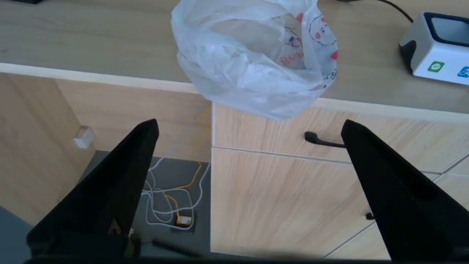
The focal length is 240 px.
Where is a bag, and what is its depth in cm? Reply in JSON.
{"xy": [258, 44], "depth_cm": 39.4}
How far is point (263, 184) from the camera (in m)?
0.550
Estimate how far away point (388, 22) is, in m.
0.515
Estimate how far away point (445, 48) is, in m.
0.374
